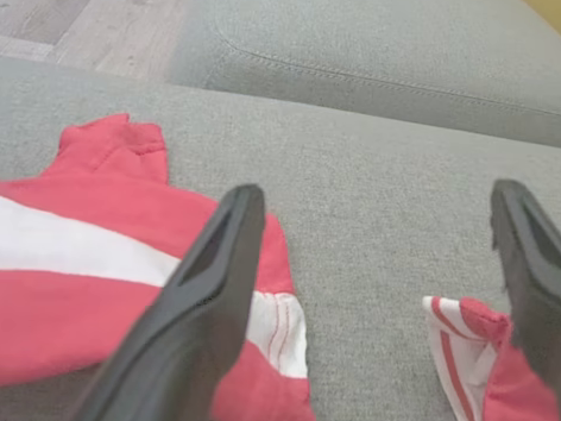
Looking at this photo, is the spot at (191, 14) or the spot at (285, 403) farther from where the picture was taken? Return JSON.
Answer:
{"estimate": "spot at (191, 14)"}
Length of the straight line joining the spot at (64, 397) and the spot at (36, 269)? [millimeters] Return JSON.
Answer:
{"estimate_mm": 50}
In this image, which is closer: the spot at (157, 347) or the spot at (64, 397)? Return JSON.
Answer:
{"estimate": "spot at (157, 347)"}
